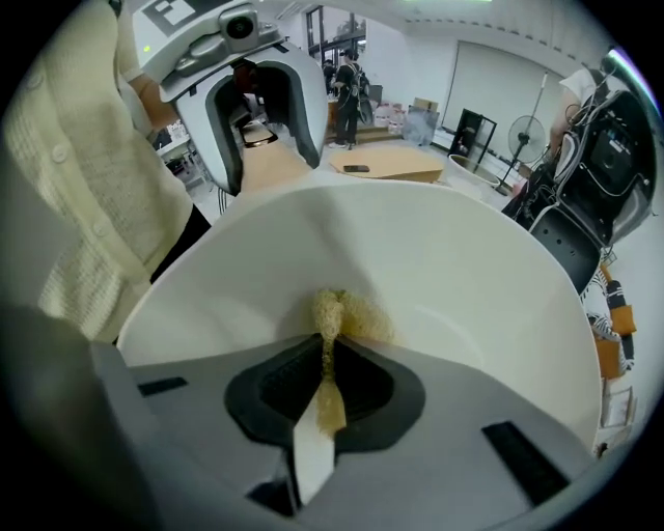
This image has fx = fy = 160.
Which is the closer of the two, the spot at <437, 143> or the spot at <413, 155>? spot at <413, 155>
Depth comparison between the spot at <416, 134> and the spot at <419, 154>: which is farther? spot at <416, 134>
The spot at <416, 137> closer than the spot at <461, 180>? No
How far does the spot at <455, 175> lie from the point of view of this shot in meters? 1.29
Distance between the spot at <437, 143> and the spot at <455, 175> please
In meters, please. 2.84
